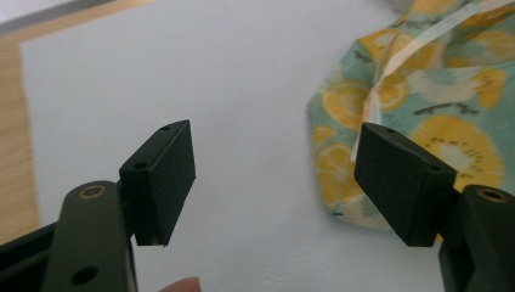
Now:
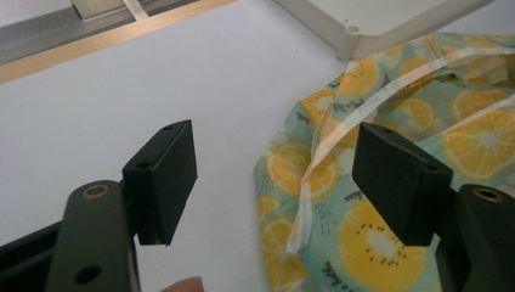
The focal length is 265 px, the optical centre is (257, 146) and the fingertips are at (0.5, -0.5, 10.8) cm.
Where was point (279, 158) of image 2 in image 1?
[334, 96]
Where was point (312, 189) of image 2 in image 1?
[381, 100]
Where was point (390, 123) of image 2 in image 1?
[461, 57]
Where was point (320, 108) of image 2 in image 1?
[381, 44]
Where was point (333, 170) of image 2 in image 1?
[401, 89]
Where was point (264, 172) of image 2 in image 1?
[319, 106]
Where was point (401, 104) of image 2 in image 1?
[476, 36]
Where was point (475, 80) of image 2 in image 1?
out of view
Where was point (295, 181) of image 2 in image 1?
[351, 117]
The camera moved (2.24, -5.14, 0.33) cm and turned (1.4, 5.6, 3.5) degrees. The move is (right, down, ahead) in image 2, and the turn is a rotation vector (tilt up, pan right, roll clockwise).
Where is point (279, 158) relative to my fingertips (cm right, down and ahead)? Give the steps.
In image 1: (334, 96)
Lens distortion: small
With the camera's turn undone = (334, 96) rotated by (-1.4, -5.6, -3.5) degrees = (303, 100)
Parallax in y = 100 - 158 = -58 px
Pixels from centre = 100 - 146 = -46 px
Depth = (focal length * move down - pixels from centre * move ahead) / parallax = (265 * (-5.14) - (-46) * 0.33) / (-58) = (-1362.1 - (-15.18)) / (-58) = -1346.92 / (-58) = 23.2 cm
Right of the camera = (x - centre x) * depth / focal length = (279 - 257) * 23.2 / 265 = 1.9 cm
Down from the camera = (y - centre y) * depth / focal length = (158 - 146) * 23.2 / 265 = 1.1 cm
From the fingertips = (right, down, depth) - fingertips = (1.9, 1.1, 23.2) - (0.5, -0.5, 10.8) = (1.4, 1.6, 12.4) cm
Between the fingers? no
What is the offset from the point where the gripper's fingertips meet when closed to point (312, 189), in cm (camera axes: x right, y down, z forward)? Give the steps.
In image 1: (381, 100)
Lens distortion: small
With the camera's turn undone = (381, 100) rotated by (-1.4, -5.6, -3.5) degrees = (348, 102)
Parallax in y = 102 - 189 = -87 px
Pixels from centre = 102 - 146 = -44 px
Depth = (focal length * move down - pixels from centre * move ahead) / parallax = (265 * (-5.14) - (-44) * 0.33) / (-87) = (-1362.1 - (-14.52)) / (-87) = -1347.58 / (-87) = 15.5 cm
Right of the camera = (x - centre x) * depth / focal length = (312 - 257) * 15.5 / 265 = 3.2 cm
Down from the camera = (y - centre y) * depth / focal length = (189 - 146) * 15.5 / 265 = 2.5 cm
From the fingertips = (right, down, depth) - fingertips = (3.2, 2.5, 15.5) - (0.5, -0.5, 10.8) = (2.7, 3.0, 4.7) cm
Between the fingers? no
